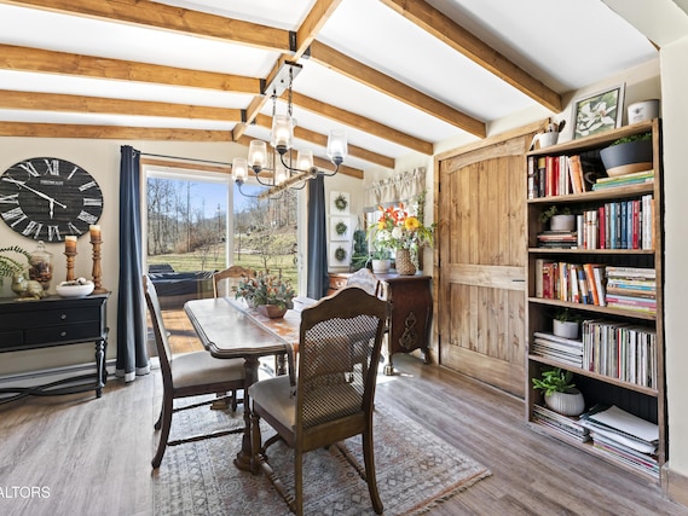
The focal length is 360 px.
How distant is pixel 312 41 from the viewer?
2.21 meters

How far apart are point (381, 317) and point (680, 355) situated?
1.51 metres

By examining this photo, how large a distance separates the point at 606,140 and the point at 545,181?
0.39 metres

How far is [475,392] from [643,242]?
173cm

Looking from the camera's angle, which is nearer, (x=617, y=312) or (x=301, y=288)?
(x=617, y=312)

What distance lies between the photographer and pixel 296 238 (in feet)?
14.9

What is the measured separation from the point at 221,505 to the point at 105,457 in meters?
0.92

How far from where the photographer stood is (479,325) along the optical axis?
3.37 meters

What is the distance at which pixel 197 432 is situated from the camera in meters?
2.42

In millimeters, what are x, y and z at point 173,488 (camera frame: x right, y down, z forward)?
(-903, 1219, 1845)

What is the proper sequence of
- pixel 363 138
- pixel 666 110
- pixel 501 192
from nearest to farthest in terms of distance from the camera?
pixel 666 110 < pixel 501 192 < pixel 363 138

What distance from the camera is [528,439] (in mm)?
2400

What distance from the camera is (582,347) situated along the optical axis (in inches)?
91.3

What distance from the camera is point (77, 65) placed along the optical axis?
7.34 feet

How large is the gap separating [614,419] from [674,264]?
1016mm

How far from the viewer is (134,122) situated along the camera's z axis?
334 cm

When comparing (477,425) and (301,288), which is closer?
(477,425)

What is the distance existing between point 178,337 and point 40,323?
4.62 ft

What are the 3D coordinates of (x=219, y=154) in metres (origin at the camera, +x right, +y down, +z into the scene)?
(-1.41, -1.17, 3.95)

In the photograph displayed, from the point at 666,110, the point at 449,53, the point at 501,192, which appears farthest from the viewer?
the point at 501,192

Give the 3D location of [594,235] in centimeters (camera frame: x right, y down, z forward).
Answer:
(154, -14, 228)

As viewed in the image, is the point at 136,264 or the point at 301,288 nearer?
the point at 136,264

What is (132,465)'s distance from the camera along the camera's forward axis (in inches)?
79.7
